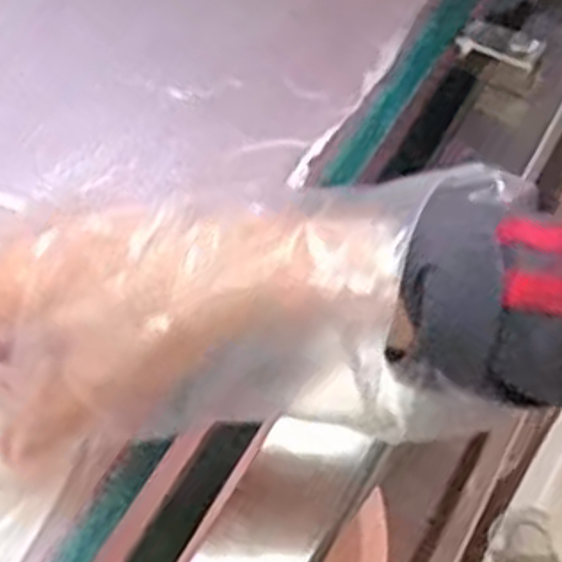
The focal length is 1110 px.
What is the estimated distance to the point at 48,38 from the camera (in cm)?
53.2

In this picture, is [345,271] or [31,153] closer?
[345,271]

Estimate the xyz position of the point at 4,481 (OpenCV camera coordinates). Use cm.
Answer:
(-9.8, 7.1, 39.9)

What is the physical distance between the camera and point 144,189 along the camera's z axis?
483 mm

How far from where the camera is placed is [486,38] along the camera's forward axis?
0.538 metres

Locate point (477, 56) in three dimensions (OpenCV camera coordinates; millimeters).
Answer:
(96, -110, 538)

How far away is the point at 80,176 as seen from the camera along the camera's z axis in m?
0.487

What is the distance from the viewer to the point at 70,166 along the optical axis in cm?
49.1

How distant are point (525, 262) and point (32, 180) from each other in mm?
237

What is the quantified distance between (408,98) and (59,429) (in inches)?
9.43

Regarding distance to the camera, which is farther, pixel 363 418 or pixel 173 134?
pixel 173 134

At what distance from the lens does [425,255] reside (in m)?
0.333

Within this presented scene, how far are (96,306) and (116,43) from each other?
0.723ft

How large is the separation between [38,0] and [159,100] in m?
0.085

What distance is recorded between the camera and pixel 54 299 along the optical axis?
352 millimetres

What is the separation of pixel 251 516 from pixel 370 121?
18.6cm

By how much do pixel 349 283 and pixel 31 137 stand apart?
22.4cm

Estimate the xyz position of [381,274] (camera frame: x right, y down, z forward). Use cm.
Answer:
(3.0, -0.2, 32.9)

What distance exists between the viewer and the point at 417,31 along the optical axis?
538mm

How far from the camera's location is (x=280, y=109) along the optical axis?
51.8 centimetres
